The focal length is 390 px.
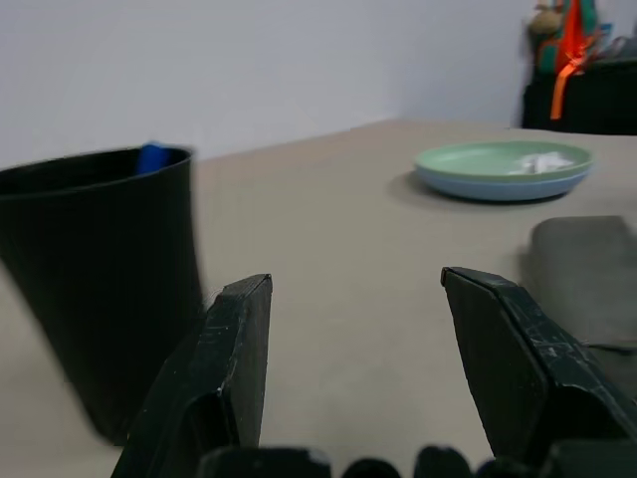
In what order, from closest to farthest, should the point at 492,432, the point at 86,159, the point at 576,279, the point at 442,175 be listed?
the point at 492,432
the point at 86,159
the point at 576,279
the point at 442,175

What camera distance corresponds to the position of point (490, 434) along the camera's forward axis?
7.6cm

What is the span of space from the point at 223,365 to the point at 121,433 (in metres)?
0.139

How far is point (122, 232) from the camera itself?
13.6 cm

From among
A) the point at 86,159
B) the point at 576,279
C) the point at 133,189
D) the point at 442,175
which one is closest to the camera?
the point at 133,189

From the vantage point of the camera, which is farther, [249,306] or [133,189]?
[133,189]

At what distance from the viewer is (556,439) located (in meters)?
0.061

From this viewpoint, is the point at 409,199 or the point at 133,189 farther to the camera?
the point at 409,199

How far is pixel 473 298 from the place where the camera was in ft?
0.283

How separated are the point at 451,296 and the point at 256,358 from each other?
0.051m

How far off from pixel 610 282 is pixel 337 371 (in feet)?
0.525

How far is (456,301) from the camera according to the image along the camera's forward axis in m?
0.097

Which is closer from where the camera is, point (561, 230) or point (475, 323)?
point (475, 323)

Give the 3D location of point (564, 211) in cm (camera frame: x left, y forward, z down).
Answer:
(-22.2, 35.1, -2.7)

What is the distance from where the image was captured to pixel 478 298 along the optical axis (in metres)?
0.083

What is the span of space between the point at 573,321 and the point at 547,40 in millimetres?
1138

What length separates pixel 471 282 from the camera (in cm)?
8.8

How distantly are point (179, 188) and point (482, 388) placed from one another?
12.4 cm

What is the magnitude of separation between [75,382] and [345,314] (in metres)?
0.142

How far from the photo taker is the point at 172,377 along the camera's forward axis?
0.060 m

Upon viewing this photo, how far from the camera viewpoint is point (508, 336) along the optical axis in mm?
70

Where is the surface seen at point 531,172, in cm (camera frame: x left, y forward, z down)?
(-23.7, 43.3, -7.6)

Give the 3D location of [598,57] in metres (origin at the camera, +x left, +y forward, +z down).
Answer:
(-0.727, 1.005, -0.478)
